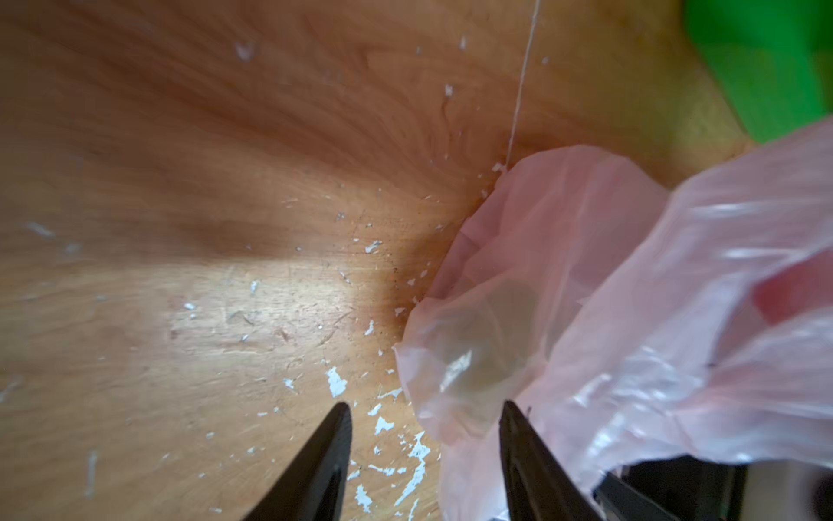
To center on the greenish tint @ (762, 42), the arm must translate right.
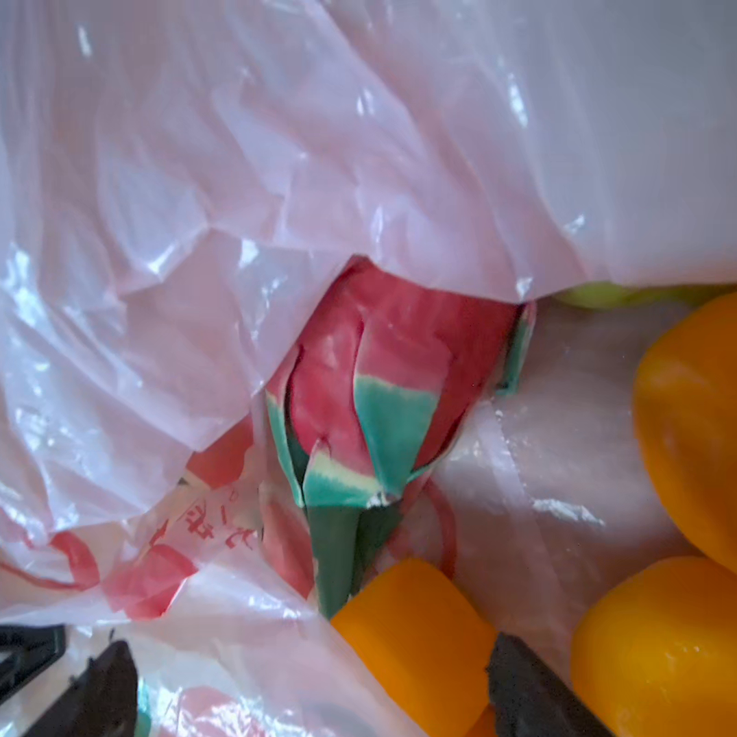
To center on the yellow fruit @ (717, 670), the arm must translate right.
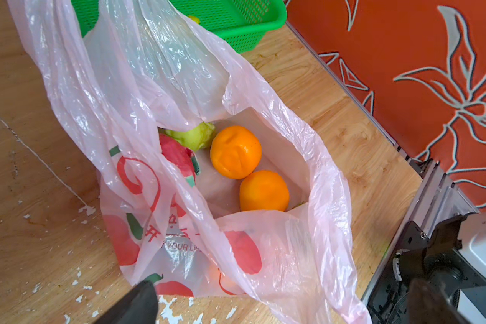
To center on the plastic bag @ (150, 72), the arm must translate left.
